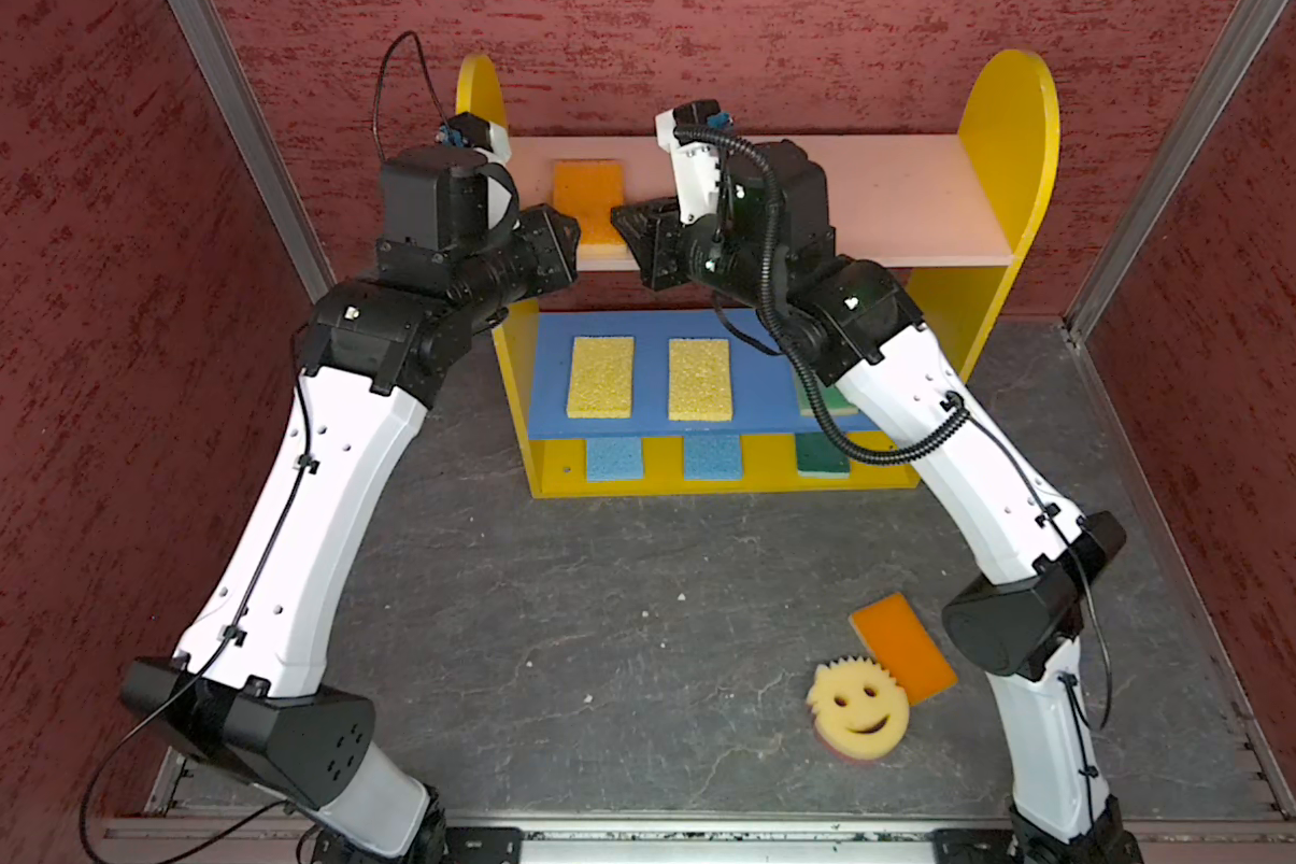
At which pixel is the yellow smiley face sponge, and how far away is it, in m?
(855, 707), 0.826 m
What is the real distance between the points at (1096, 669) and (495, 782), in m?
0.682
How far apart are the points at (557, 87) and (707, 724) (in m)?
0.769
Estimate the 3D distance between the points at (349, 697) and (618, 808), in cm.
42.9
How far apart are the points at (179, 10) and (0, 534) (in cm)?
59.1
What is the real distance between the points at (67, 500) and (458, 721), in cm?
43.5
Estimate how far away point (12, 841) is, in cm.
66.2
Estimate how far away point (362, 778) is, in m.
0.552
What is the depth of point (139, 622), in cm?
81.4
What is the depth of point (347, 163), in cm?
106.6
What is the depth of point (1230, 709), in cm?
89.7
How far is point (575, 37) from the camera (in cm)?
91.6
